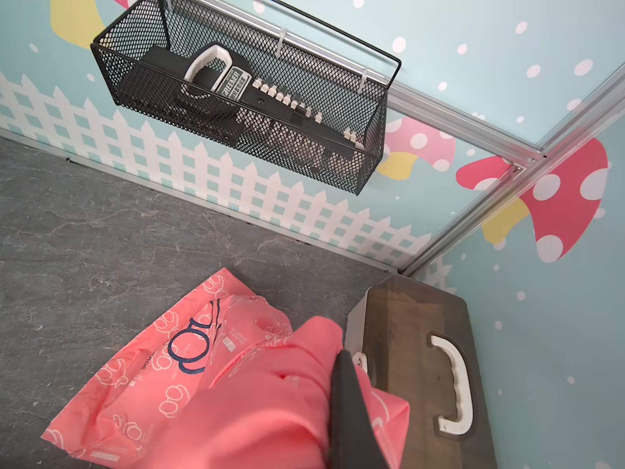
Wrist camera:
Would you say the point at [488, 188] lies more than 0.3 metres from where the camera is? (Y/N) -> Y
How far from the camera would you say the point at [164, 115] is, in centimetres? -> 36.4 centimetres
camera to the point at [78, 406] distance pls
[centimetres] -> 39.5 centimetres
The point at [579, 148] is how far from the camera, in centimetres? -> 42.7 centimetres
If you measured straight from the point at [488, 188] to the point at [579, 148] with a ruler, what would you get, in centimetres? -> 15.7 centimetres
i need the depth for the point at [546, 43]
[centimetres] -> 36.9 centimetres
